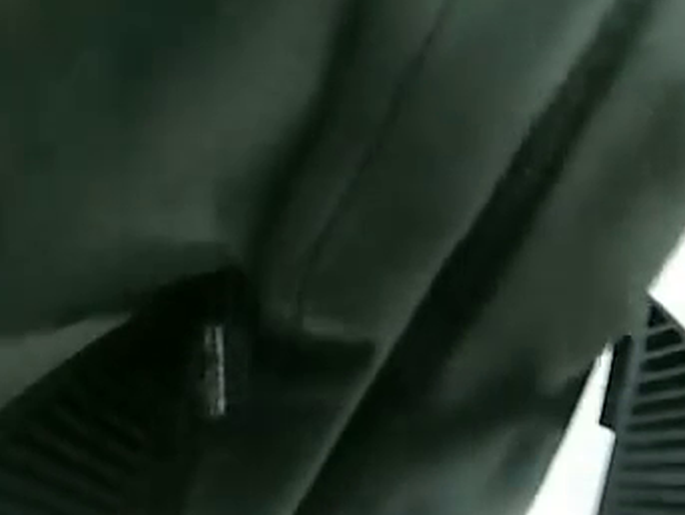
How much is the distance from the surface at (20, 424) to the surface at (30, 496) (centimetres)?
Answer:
approx 1.1 cm
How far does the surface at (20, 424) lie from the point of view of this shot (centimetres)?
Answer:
The surface at (20, 424) sits about 9.7 cm away.
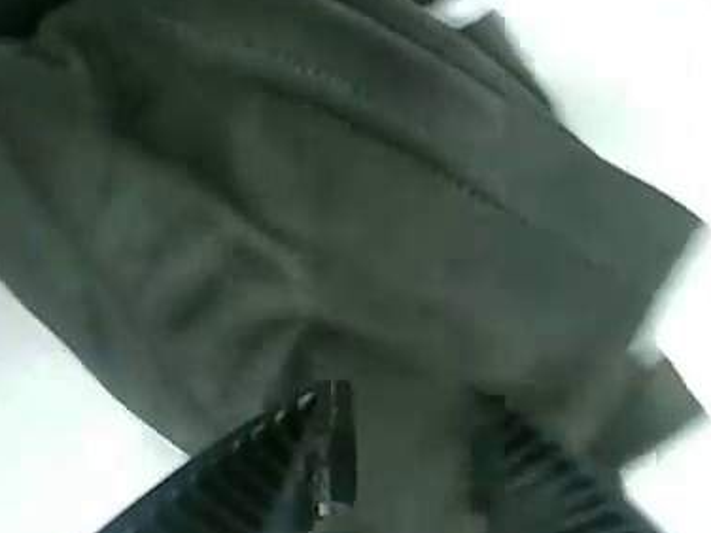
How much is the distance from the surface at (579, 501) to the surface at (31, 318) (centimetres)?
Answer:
approx 11.6 cm
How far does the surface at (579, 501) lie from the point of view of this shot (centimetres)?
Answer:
The surface at (579, 501) sits about 10.3 cm away.
